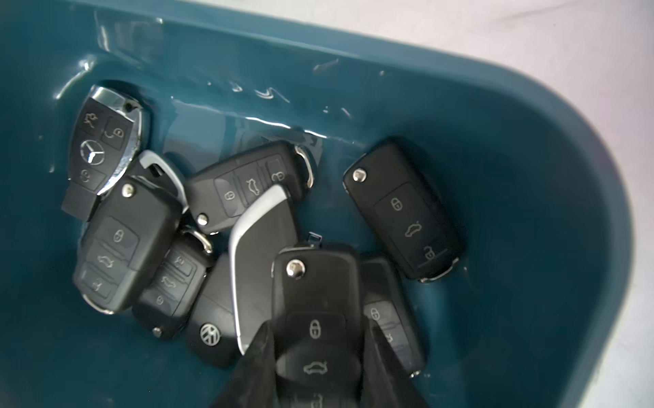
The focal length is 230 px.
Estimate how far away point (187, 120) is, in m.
0.134
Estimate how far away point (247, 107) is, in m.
0.124
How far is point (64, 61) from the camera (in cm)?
10.6
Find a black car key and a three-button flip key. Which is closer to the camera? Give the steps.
Black car key: pixel (403, 211), depth ≈ 10.9 cm
Three-button flip key: pixel (162, 308), depth ≈ 13.0 cm
Compare the depths: 10.9 < 13.0
Closer: black car key
